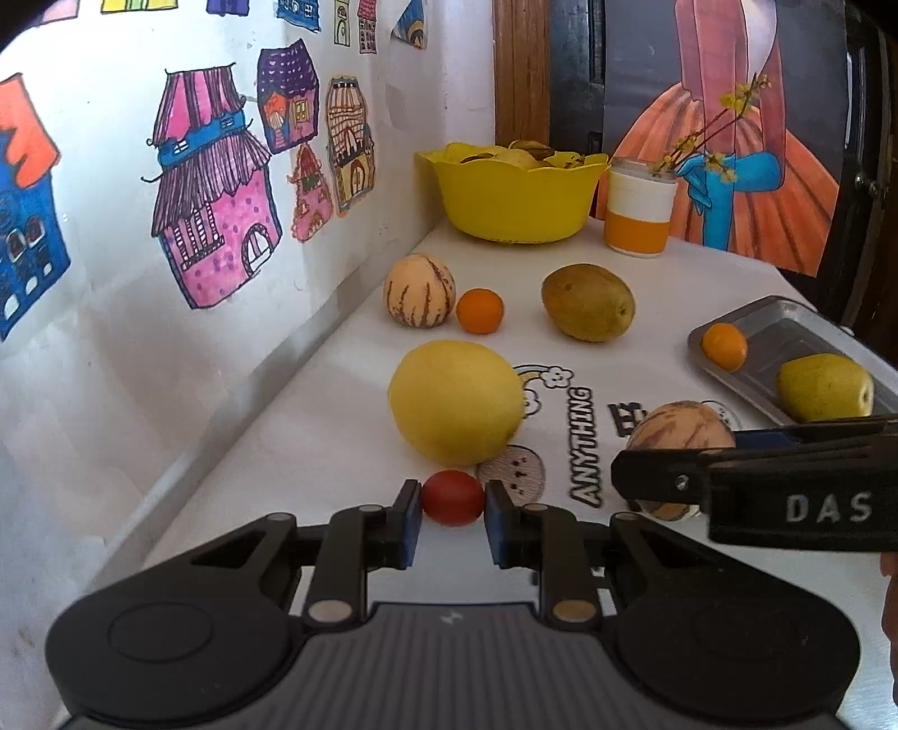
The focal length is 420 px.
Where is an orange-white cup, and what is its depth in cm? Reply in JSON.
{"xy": [640, 196], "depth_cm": 38.0}
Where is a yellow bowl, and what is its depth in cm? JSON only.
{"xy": [491, 199], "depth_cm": 37.8}
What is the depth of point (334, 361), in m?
0.252
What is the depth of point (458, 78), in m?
0.453
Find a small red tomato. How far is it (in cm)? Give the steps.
Location: (450, 495)
Edges: (453, 470), (453, 526)
Apparent span = 526 - 470 = 56 px
Physical span ~ 2.0 cm
Depth = focal length * physical span / apparent span = 420 * 2.0 / 56 = 15.0 cm
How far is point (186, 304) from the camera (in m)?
0.147
